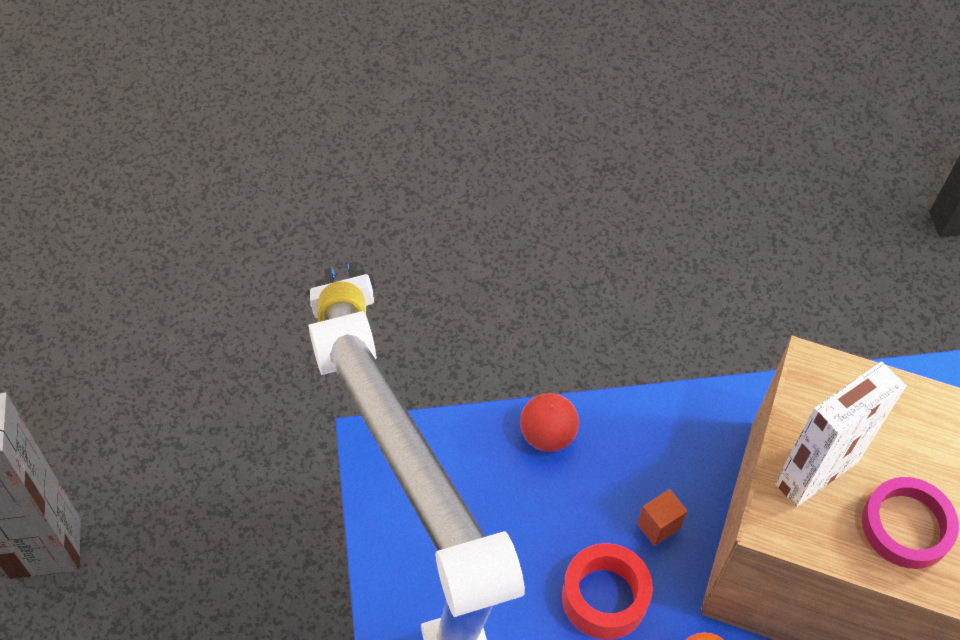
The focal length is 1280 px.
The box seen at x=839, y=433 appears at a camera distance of 1.32 meters.
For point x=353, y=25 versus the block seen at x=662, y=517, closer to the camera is the block seen at x=662, y=517.
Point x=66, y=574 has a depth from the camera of 2.48 meters.
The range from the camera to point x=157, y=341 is 2.77 meters.
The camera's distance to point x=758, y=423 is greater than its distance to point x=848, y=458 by 0.23 meters.
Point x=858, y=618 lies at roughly 1.49 meters from the camera.
